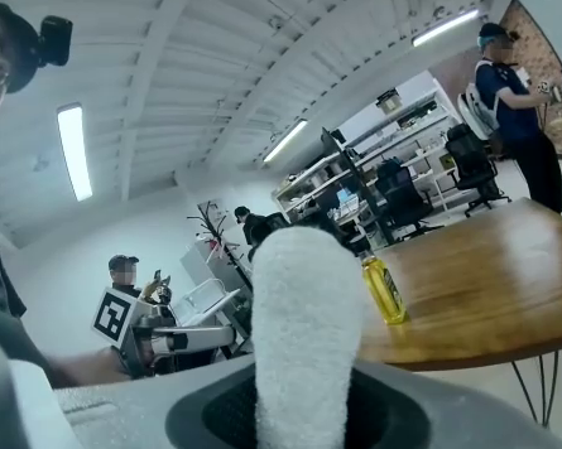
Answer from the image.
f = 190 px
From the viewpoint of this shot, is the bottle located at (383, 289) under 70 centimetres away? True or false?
True
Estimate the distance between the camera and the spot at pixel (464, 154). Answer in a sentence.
The distance between the lens and the spot at pixel (464, 154) is 186.7 centimetres.
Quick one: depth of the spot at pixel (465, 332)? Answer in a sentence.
Measured from the camera, the spot at pixel (465, 332) is 20.0 centimetres away.
